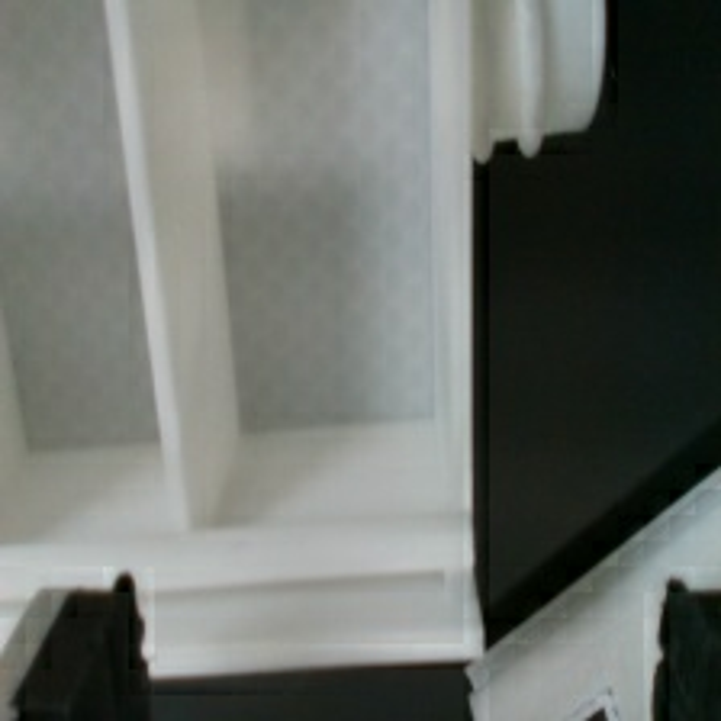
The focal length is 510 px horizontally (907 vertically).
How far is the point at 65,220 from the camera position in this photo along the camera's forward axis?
0.145 m

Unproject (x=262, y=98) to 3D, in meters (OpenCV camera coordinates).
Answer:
(-0.028, -0.039, 0.136)

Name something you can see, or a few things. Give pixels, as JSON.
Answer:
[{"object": "inner divider", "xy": [194, 291]}]

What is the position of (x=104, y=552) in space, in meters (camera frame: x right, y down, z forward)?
(-0.055, 0.023, 0.108)

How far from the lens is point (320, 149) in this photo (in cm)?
13.8

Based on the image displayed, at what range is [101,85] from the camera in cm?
13.7

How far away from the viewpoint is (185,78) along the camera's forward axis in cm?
13.0

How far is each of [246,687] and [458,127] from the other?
5.12 inches

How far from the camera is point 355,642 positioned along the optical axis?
0.099 meters

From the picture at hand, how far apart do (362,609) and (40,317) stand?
0.369 feet

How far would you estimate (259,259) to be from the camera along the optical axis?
0.144 metres

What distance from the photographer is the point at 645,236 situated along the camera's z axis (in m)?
0.141

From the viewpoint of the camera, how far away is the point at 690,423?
15.1 cm

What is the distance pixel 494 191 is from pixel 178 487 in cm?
9.2
